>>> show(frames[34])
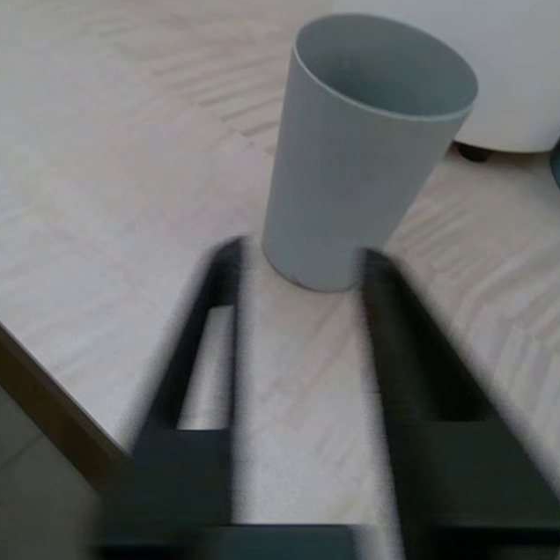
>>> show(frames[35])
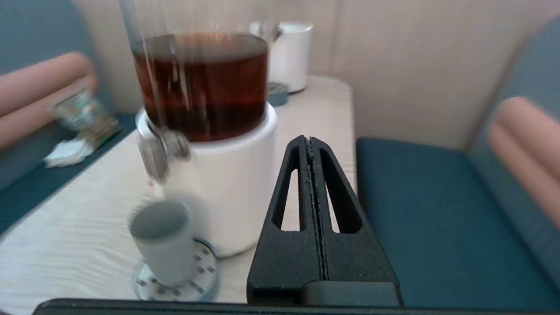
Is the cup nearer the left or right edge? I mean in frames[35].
Left.
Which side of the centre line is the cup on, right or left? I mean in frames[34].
Right.
